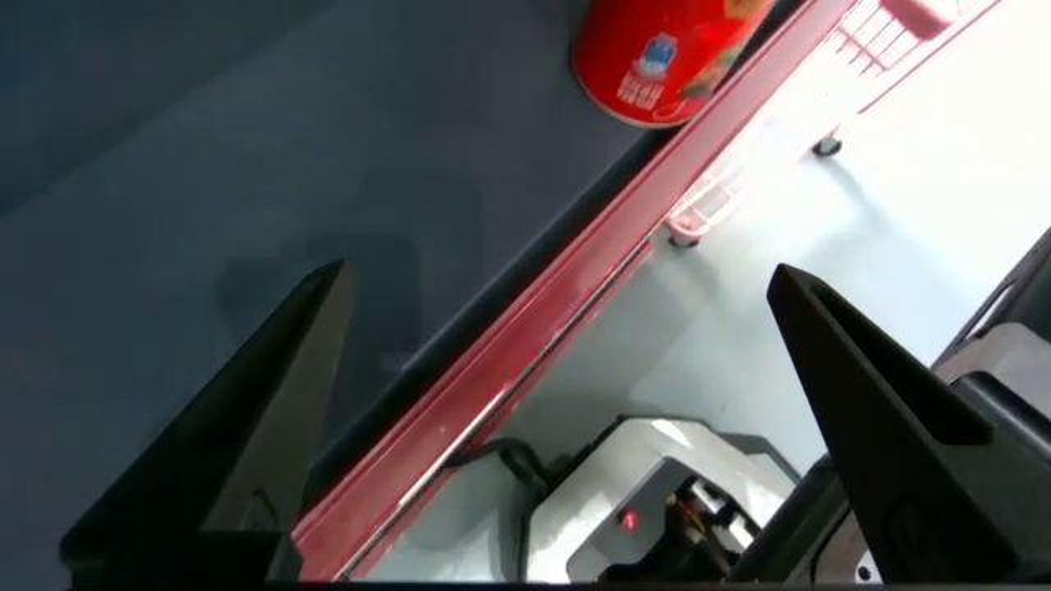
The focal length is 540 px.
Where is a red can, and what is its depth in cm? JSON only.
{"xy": [654, 46], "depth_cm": 19.8}
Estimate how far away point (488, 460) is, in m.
1.053
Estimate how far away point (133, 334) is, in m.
0.180
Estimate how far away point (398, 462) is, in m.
0.190
